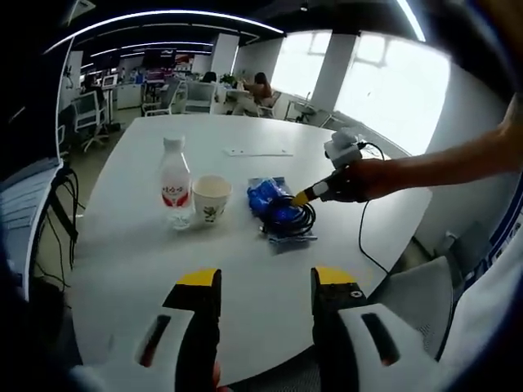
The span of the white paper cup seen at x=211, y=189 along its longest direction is 9 cm.
